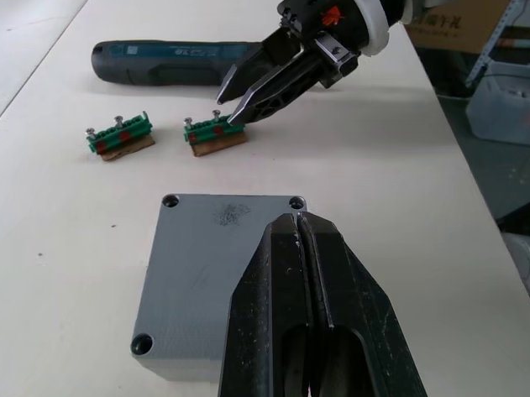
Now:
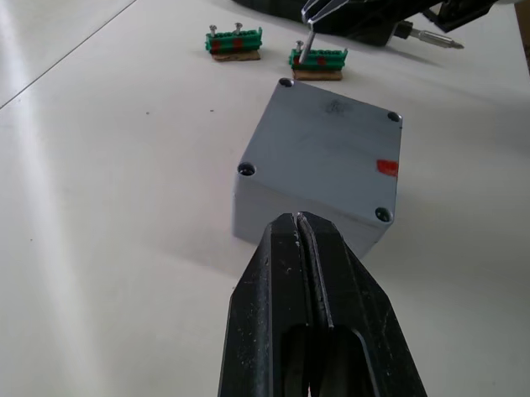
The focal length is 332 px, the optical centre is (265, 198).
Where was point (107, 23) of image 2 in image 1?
out of view
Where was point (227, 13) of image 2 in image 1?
[106, 98]
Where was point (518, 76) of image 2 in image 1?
[417, 83]
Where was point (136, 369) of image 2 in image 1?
out of view
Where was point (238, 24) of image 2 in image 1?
[117, 118]
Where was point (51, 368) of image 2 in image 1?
out of view
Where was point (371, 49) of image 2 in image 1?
hidden
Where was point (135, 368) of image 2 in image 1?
out of view
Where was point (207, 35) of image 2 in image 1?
[88, 138]
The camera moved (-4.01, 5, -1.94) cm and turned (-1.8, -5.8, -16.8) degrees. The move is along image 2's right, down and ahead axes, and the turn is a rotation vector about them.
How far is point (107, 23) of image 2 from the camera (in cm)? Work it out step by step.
In image 1: out of view, so can't triangulate
Depth by eye ≈ 29.4 cm
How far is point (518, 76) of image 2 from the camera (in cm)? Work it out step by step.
In image 1: (417, 83)
Lens distortion: small
Without the rotation = (417, 83) rotated by (1.8, 5.8, 16.8) degrees = (492, 122)
Shift in y = 122 - 76 = 46 px
Pixels from centre = 122 - 198 = -76 px
Depth = (focal length * move down - pixels from centre * move ahead) / shift = (332 * 5 - (-76) * (-1.94)) / 46 = (1660 - 147.44) / 46 = 1512.56 / 46 = 32.9 cm
